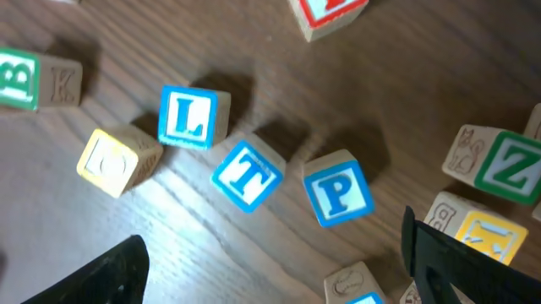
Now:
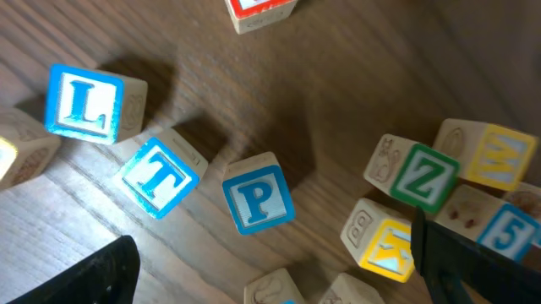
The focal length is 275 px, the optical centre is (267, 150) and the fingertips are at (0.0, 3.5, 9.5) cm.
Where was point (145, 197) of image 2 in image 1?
[237, 194]
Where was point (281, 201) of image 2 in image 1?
[360, 194]
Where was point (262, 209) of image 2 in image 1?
[342, 202]
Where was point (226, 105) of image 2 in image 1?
[300, 109]
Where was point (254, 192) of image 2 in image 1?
[333, 187]
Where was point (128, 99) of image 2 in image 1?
[219, 109]
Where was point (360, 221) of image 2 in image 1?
[442, 214]
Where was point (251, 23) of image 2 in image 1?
[322, 31]
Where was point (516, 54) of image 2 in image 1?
out of view
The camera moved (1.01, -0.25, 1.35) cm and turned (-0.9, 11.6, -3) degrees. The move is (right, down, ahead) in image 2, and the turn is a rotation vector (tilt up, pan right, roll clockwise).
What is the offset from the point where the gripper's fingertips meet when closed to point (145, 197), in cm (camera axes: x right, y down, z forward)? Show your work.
Match in image 1: (237, 194)
Lens distortion: small
Without the rotation = (237, 194) rotated by (0.9, -11.6, 3) degrees = (176, 188)
Shift in x = 176 - 145 = 31 px
Pixels from centre = 176 - 267 = -91 px
Depth = (focal length * move right - pixels from centre * move ahead) / shift = (275 * 1.01 - (-91) * 1.35) / 31 = (277.75 - (-122.85)) / 31 = 400.6 / 31 = 12.9 cm
Right of the camera = (x - centre x) * depth / focal length = (145 - 267) * 12.9 / 275 = -5.7 cm
Down from the camera = (y - centre y) * depth / focal length = (197 - 150) * 12.9 / 275 = 2.2 cm
From the fingertips = (right, down, depth) - fingertips = (-5.7, 2.2, 12.9) - (0.0, 3.5, 9.5) = (-5.7, -1.3, 3.4) cm
Between the fingers? no
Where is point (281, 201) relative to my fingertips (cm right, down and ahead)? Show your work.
Match in image 1: (360, 194)
Lens distortion: small
Without the rotation = (360, 194) rotated by (0.9, -11.6, 3) degrees = (299, 191)
Shift in x = 299 - 281 = 18 px
Pixels from centre = 299 - 267 = 32 px
Depth = (focal length * move right - pixels from centre * move ahead) / shift = (275 * 1.01 - 32 * 1.35) / 18 = (277.75 - 43.2) / 18 = 234.55 / 18 = 13.0 cm
Right of the camera = (x - centre x) * depth / focal length = (281 - 267) * 13.0 / 275 = 0.7 cm
Down from the camera = (y - centre y) * depth / focal length = (201 - 150) * 13.0 / 275 = 2.4 cm
From the fingertips = (right, down, depth) - fingertips = (0.7, 2.4, 13.0) - (0.0, 3.5, 9.5) = (0.7, -1.1, 3.5) cm
Between the fingers? no
